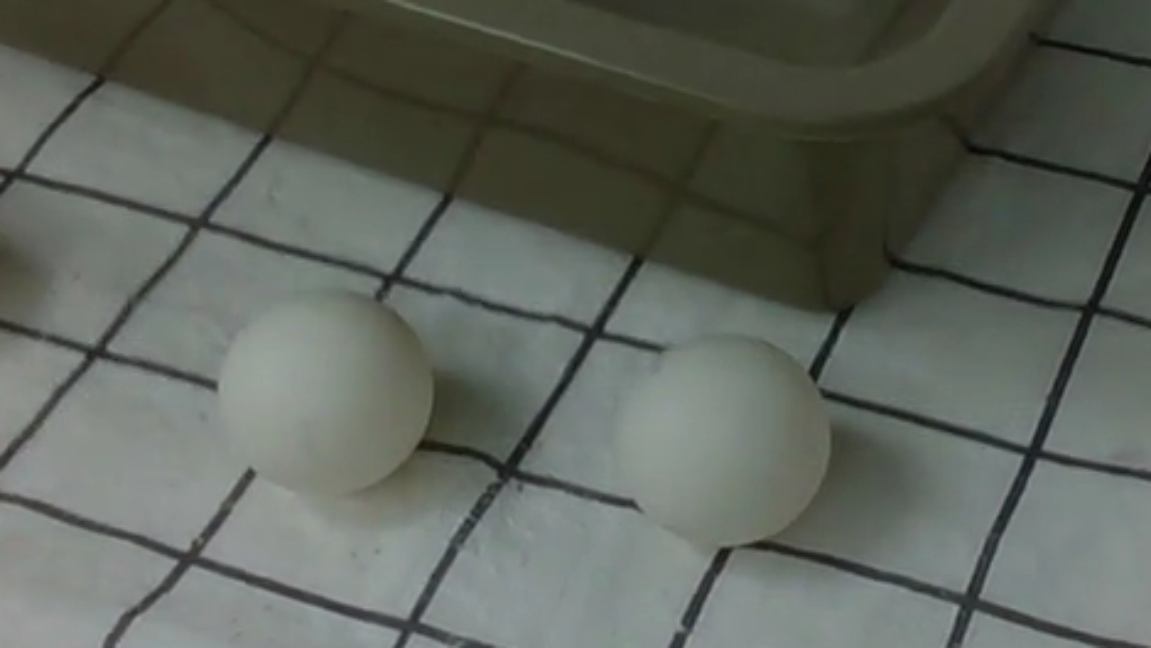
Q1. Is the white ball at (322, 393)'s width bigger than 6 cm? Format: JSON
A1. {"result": false}

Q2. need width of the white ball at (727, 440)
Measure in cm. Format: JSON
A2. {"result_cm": 3.4}

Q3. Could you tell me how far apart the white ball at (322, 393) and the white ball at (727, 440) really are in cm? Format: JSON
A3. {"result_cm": 6.9}

